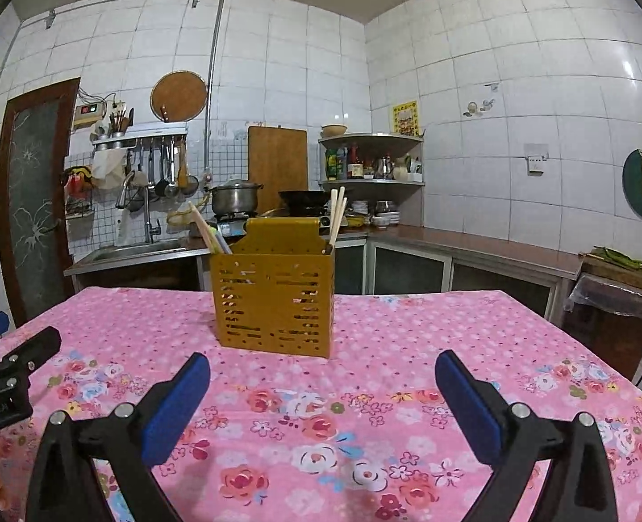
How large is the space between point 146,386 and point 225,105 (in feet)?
5.76

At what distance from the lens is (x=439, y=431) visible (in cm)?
19.4

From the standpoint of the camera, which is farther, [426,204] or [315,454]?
[426,204]

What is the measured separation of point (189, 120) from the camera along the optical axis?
1391 millimetres

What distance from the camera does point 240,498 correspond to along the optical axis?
0.13 metres

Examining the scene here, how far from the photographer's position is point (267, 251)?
1.283 feet

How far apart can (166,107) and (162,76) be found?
0.25m

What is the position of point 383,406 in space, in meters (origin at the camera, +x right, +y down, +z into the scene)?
(0.061, 0.141, 0.237)

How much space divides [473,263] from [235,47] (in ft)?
6.45

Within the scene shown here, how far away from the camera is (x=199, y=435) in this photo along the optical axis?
18.9 centimetres

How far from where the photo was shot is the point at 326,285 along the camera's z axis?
1.031ft

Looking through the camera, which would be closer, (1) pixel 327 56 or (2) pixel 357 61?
(1) pixel 327 56

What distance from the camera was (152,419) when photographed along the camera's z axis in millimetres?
59

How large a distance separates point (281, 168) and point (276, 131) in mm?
266

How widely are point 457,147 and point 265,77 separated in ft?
4.52

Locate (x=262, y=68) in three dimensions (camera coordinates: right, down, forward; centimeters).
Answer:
(-40.8, -136.0, 156.3)

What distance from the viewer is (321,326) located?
0.33 m

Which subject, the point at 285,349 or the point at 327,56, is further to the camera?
the point at 327,56

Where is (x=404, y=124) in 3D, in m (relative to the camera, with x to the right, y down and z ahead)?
(0.633, -1.043, 1.842)

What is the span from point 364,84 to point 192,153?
156.9 centimetres

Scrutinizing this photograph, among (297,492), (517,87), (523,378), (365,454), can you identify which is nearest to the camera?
(297,492)

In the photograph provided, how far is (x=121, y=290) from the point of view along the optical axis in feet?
1.74

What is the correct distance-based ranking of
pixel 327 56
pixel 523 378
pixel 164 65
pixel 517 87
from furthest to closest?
1. pixel 327 56
2. pixel 164 65
3. pixel 517 87
4. pixel 523 378
